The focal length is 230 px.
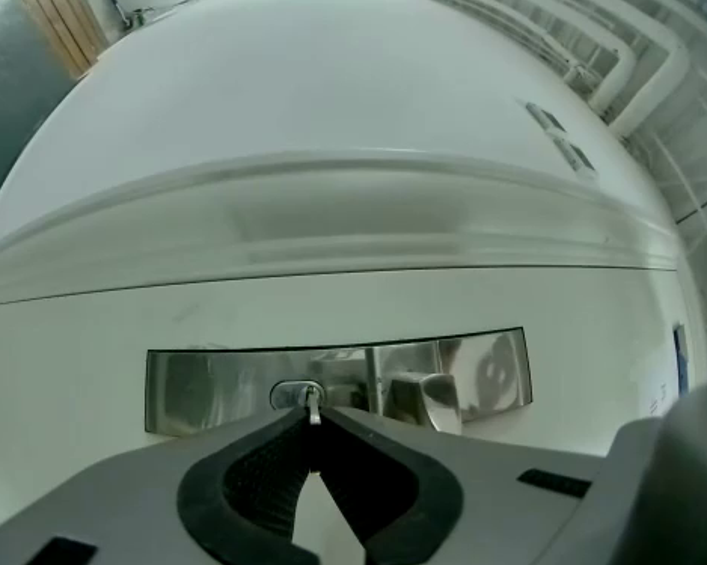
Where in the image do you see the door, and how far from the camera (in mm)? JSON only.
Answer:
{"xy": [341, 309], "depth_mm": 168}

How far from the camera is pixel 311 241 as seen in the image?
17.8 cm

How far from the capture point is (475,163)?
21.0 cm

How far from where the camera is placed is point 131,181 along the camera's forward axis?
155 mm

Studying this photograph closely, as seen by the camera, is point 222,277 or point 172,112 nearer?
point 222,277

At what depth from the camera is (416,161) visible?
0.197 m

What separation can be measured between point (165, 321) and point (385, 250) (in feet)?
0.624

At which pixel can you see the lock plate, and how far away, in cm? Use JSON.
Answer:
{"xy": [338, 380], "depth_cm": 14.6}

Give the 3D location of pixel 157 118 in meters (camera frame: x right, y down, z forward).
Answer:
(-0.262, -0.244, 0.209)

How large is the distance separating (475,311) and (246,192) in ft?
0.707

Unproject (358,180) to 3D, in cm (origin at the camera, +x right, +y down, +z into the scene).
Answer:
(0.6, -8.6, 18.5)

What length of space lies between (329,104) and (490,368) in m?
0.302

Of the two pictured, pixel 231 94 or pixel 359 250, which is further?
pixel 231 94

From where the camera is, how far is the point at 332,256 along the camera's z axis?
0.589 ft

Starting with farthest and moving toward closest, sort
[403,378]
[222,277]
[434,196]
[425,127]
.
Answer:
1. [425,127]
2. [434,196]
3. [222,277]
4. [403,378]

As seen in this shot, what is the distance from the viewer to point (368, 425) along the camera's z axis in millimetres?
82

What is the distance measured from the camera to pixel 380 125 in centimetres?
21.4

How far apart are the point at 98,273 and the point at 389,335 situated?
0.280 meters

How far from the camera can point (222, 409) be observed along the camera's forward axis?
0.418 ft
